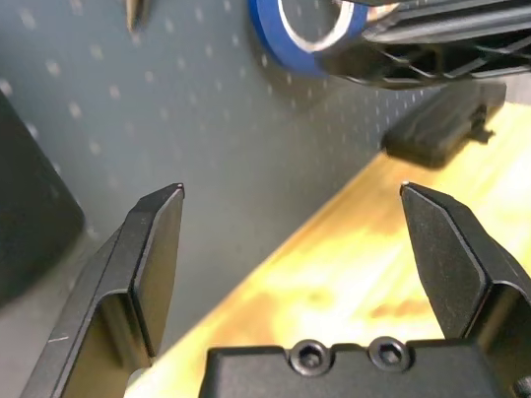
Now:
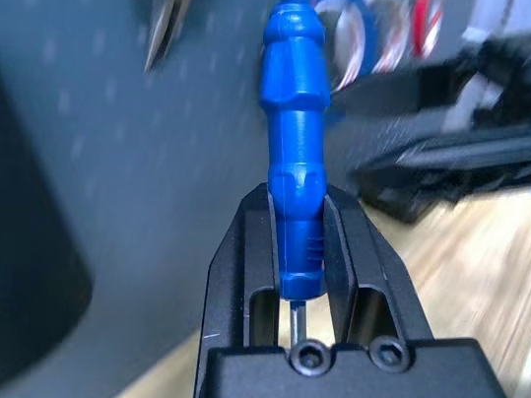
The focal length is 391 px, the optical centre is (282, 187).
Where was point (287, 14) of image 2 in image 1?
out of view
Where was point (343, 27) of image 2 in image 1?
out of view
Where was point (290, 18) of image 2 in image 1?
out of view
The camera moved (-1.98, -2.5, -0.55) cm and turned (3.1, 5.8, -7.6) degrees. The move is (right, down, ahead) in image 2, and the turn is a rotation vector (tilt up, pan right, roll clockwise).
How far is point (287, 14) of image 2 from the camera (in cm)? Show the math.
Same point in image 1: out of view, so can't triangulate
Depth by eye: about 12.7 cm
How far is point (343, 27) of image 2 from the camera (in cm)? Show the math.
Same point in image 1: out of view, so can't triangulate
Depth by eye: about 33.6 cm
